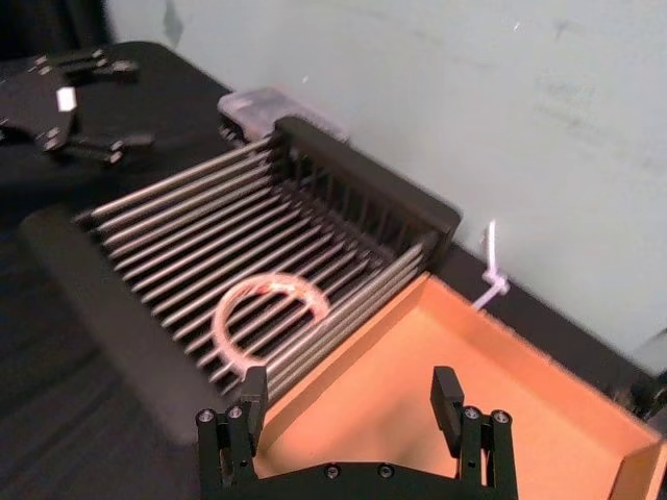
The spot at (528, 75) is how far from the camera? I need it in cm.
32.3

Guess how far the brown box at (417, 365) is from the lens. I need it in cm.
33.4

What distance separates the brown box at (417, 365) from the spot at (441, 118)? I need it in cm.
23.6

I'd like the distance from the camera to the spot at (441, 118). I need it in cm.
40.0

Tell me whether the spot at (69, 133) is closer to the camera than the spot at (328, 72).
yes

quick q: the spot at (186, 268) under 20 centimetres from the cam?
no

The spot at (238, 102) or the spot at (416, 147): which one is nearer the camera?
spot at (416, 147)

